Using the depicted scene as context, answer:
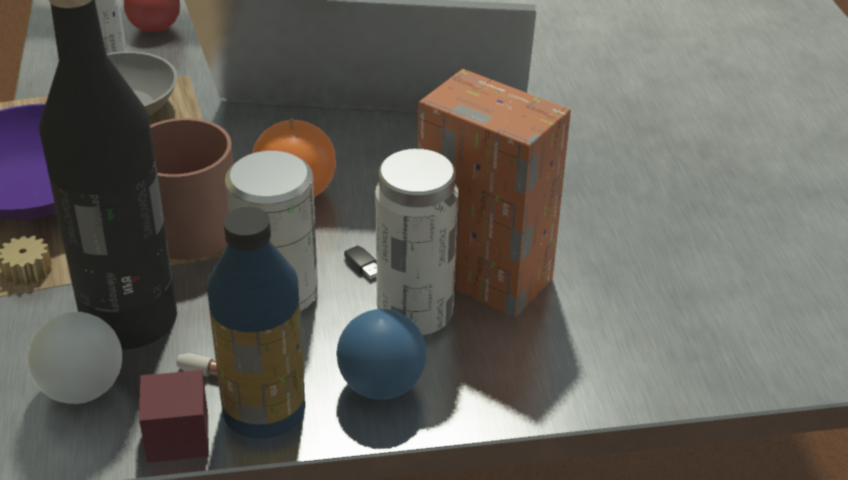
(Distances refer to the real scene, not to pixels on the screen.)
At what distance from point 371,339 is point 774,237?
0.403 metres

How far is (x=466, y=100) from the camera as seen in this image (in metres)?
0.940

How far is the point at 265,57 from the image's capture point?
1153mm

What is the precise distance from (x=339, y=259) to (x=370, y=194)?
9.5cm

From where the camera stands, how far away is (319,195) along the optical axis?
1.124 m

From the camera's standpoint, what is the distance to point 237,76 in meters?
1.190

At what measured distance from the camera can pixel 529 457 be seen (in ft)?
3.006

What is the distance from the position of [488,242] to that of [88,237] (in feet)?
0.989

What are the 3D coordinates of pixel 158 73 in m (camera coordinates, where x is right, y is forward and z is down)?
(-0.264, 1.241, -0.166)

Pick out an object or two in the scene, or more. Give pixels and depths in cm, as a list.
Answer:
- ball (74, 357): 87.9 cm
- mug (192, 192): 100.9 cm

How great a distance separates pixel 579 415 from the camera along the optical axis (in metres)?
0.921

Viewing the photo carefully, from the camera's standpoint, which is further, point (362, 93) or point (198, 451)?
point (362, 93)

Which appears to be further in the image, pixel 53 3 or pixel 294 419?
pixel 294 419

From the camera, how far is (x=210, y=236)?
1.044 meters

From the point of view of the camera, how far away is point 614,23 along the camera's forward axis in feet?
4.520

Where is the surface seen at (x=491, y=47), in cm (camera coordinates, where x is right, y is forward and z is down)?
(6.0, 110.7, -17.1)

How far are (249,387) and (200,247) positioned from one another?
21.5 centimetres

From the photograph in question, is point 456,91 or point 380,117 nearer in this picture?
point 456,91
